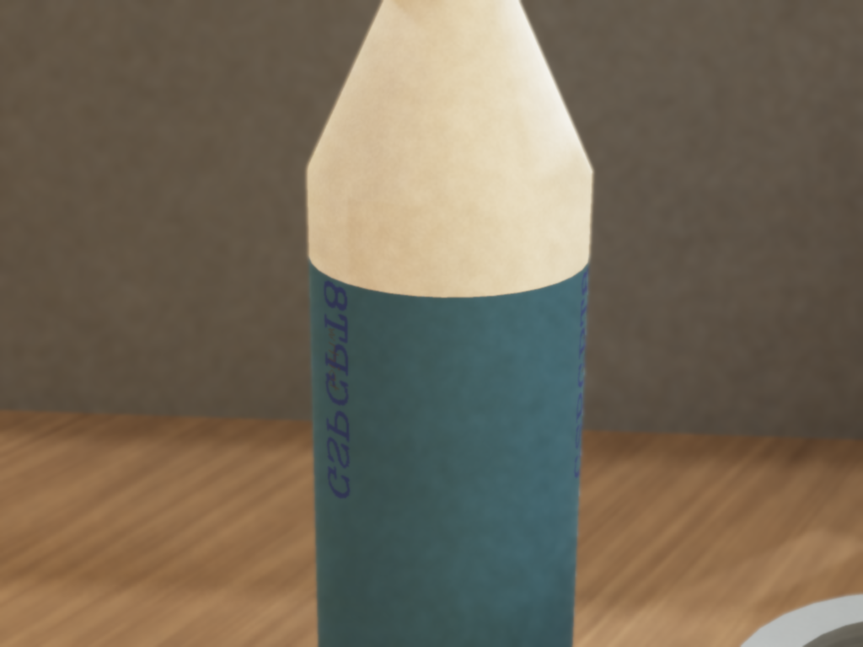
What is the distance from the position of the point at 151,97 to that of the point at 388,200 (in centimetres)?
21.4

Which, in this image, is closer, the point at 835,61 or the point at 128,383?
the point at 835,61

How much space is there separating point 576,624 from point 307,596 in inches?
2.88

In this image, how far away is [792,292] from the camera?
19.59 inches

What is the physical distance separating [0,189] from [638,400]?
0.736 feet

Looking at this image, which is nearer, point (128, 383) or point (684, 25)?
point (684, 25)

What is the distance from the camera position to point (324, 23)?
479 mm

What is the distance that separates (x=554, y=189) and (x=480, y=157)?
0.017 meters

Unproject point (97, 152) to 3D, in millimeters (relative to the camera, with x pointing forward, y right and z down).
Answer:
(499, -109, -56)

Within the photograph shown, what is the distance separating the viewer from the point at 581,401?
1.101 ft

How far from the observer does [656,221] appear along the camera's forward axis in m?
0.493

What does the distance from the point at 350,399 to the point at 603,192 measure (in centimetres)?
19.4

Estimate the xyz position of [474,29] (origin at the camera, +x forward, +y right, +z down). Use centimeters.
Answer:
(30.1, 0.9, -5.8)

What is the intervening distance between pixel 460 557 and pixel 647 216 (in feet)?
0.653

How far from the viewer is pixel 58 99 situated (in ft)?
1.620

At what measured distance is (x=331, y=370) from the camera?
32.3 cm

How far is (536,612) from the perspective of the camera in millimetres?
337

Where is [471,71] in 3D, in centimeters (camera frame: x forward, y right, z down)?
(30.0, 0.8, -5.0)

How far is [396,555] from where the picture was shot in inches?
12.83

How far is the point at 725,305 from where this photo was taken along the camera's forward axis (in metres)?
0.501

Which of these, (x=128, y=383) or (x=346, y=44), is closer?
(x=346, y=44)
